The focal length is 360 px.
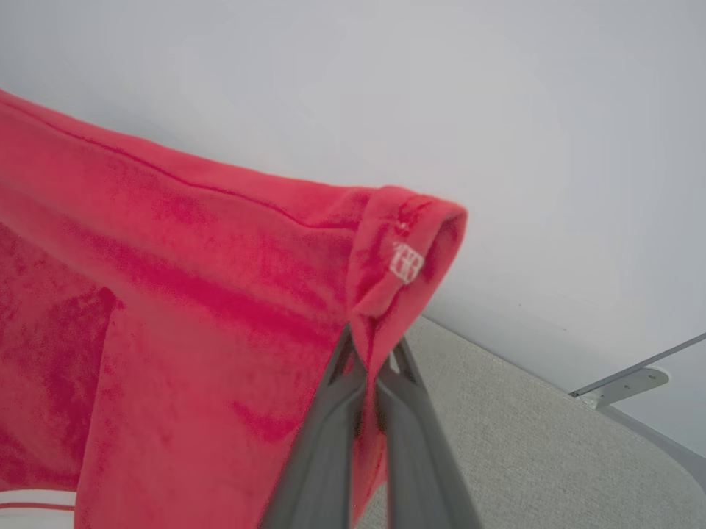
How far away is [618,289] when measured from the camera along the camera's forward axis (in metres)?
0.425

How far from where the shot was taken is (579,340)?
0.522 metres

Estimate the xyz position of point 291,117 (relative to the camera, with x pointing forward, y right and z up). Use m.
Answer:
(0.436, -0.074, 0.178)

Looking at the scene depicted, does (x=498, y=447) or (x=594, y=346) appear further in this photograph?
(x=594, y=346)

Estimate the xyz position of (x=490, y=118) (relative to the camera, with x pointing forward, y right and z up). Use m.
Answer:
(0.340, 0.131, 0.139)

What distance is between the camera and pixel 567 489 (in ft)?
1.074

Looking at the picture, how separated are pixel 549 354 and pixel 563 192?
31.0 centimetres

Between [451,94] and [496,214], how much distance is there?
0.493 ft

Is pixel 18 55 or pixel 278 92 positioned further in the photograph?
pixel 18 55

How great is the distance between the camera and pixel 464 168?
392mm

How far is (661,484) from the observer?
0.350 m

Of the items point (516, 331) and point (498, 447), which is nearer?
point (498, 447)

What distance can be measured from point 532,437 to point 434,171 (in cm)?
29.5

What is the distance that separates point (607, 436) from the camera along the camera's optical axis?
36.5cm

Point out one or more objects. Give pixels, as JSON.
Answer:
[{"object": "garment", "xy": [187, 279]}]

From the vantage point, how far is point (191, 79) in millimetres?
456

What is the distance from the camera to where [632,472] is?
35.0 cm

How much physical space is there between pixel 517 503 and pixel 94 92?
0.765 meters
